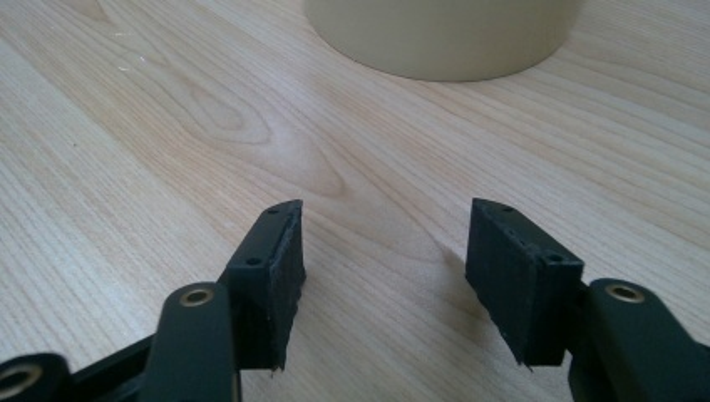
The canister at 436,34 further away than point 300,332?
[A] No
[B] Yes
[B] Yes
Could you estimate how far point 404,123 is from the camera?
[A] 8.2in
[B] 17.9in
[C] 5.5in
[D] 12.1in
[C] 5.5in
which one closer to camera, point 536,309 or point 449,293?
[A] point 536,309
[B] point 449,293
[A] point 536,309
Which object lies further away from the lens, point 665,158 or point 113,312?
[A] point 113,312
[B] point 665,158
[B] point 665,158
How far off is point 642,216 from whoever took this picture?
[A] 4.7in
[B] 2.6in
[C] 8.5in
[A] 4.7in
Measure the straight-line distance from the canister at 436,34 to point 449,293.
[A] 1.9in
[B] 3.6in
[B] 3.6in
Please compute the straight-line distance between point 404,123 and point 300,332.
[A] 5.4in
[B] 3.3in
[B] 3.3in
